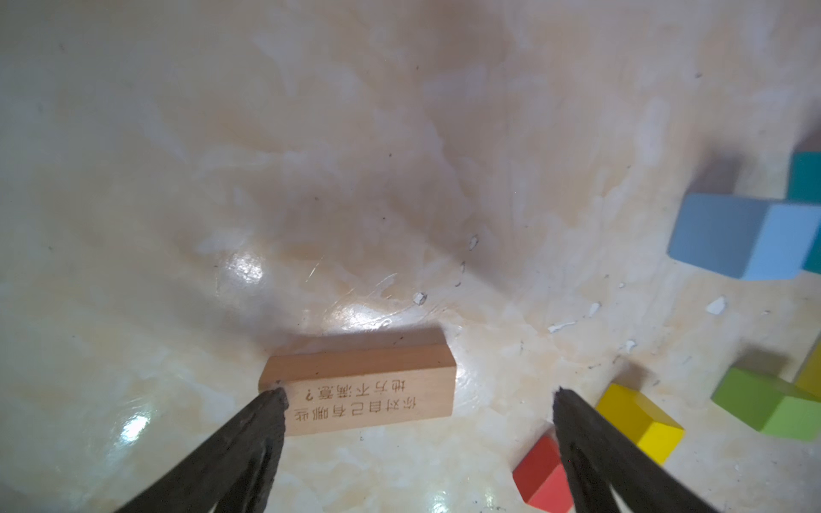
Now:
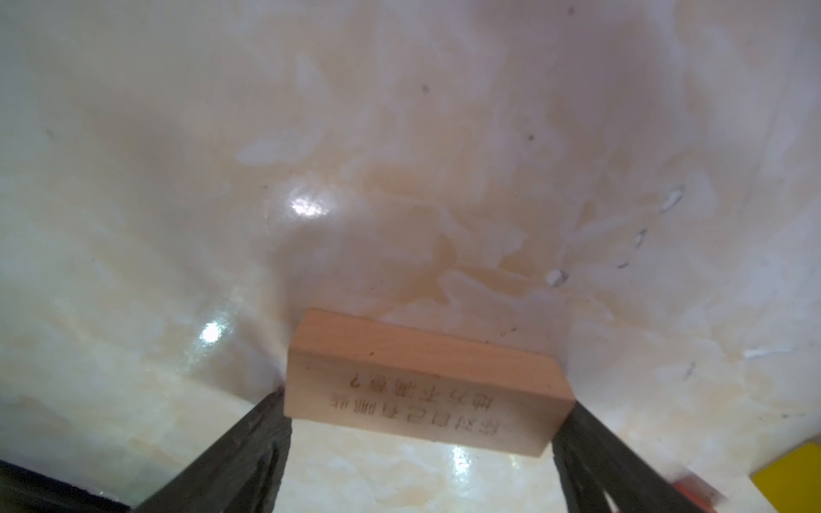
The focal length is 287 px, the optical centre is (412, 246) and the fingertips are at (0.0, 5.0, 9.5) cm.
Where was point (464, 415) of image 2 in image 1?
[390, 398]
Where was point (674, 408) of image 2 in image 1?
[521, 376]
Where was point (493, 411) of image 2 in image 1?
[408, 390]
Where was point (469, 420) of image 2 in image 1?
[394, 401]
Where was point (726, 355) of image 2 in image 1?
[538, 332]
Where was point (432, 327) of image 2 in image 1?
[346, 347]
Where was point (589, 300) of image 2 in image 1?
[444, 310]
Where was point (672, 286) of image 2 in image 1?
[491, 293]
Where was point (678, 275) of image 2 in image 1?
[492, 286]
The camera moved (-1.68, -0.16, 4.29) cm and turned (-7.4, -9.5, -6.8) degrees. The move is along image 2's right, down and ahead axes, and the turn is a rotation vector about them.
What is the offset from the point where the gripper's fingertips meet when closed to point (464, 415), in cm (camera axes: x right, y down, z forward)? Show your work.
Match in image 1: (390, 398)
Lens distortion: small
With the camera's turn undone = (390, 398) rotated by (7.4, 9.5, 6.8) degrees = (423, 352)
Disparity in y = 352 - 415 = -63 px
Pixels from centre = 352 - 246 = 106 px
Depth = (focal length * move down - pixels from centre * move ahead) / disparity = (287 * (-0.16) - 106 * 4.29) / (-63) = (-45.92 - 454.74) / (-63) = -500.66 / (-63) = 7.9 cm
Right of the camera ~ 1.4 cm
Down from the camera ~ 4.4 cm
Offset = (right, down, depth) - fingertips = (1.4, 4.4, 7.9) - (0.0, 5.0, 9.5) = (1.4, -0.6, -1.6) cm
Between the fingers? maybe
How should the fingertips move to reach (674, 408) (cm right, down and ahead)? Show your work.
Match in image 1: (521, 376)
Lens distortion: small
With the camera's turn undone = (521, 376) rotated by (7.4, 9.5, 6.8) degrees = (557, 356)
Disparity in x = 557 - 674 = -117 px
Pixels from centre = 557 - 412 = 145 px
Depth = (focal length * move right - pixels from centre * move ahead) / disparity = (287 * (-1.68) - 145 * 4.29) / (-117) = (-482.16 - 622.05) / (-117) = -1104.21 / (-117) = 9.4 cm
Right of the camera ~ 8.6 cm
Down from the camera ~ 5.0 cm
Offset = (right, down, depth) - fingertips = (8.6, 5.0, 9.4) - (0.0, 5.0, 9.5) = (8.6, 0.0, -0.1) cm
Between the fingers? no
